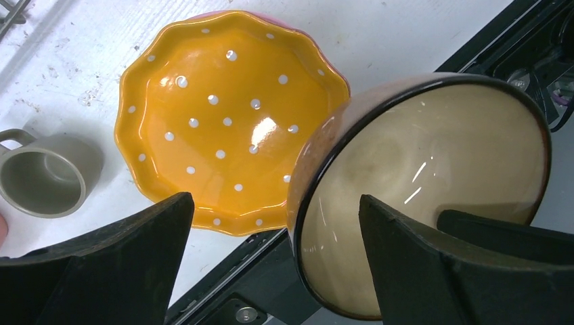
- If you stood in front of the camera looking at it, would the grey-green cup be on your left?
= no
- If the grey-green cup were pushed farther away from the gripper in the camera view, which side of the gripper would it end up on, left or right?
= left
